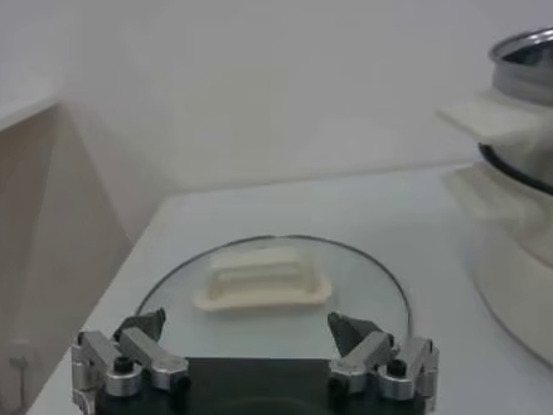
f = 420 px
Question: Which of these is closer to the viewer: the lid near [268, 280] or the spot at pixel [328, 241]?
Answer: lid near [268, 280]

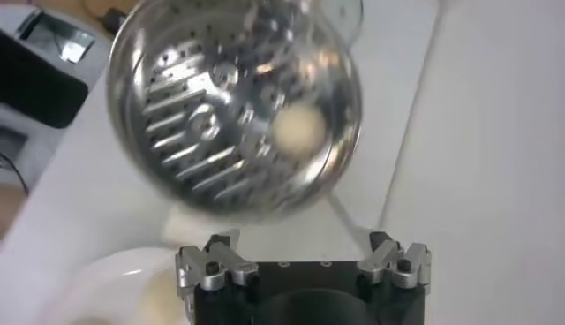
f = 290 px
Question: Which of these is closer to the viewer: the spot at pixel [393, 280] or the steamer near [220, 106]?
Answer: spot at pixel [393, 280]

